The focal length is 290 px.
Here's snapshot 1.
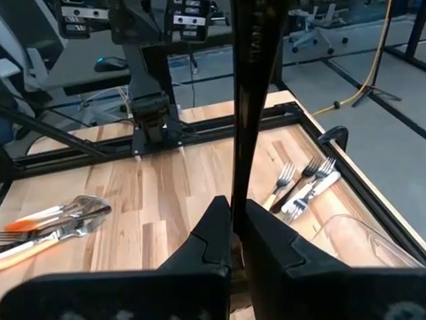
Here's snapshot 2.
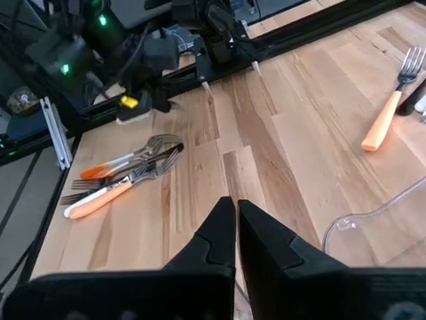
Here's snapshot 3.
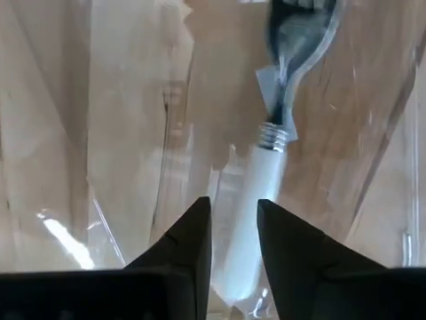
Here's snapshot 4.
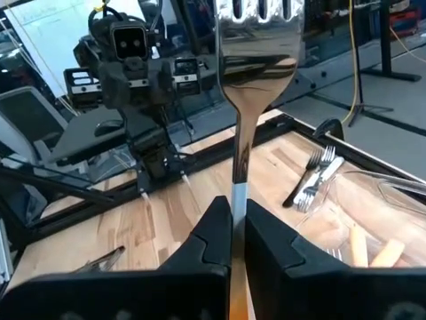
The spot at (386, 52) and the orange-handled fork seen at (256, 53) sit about 11.8 feet from each other.
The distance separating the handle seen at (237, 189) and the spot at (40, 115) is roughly 7.4 feet.
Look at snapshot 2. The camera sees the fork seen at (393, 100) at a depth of 1.2 feet.
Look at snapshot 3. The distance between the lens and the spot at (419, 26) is 0.4 feet.
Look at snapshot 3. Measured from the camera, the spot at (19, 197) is 0.5 feet away.
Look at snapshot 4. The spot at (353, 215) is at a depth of 1.5 feet.
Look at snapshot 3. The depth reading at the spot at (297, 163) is 0.4 feet.
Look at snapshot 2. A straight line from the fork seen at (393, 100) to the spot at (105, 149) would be 1.6 feet long.
